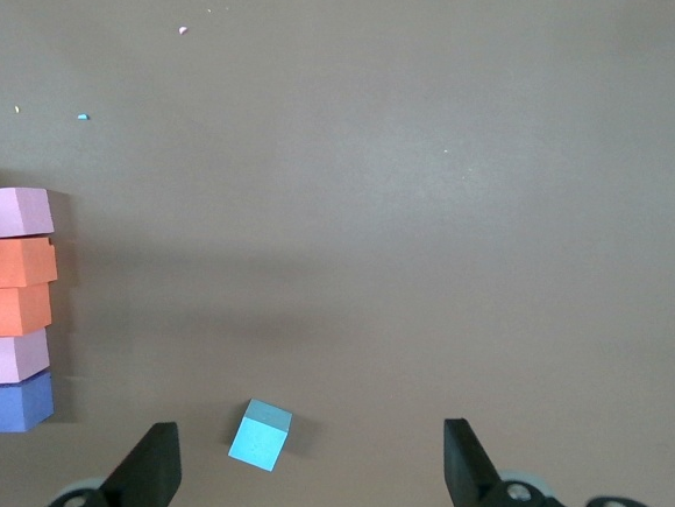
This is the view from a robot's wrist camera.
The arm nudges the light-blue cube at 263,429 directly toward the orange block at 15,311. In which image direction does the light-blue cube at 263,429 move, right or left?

left

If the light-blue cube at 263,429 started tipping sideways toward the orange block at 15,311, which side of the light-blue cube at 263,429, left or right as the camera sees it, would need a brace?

left

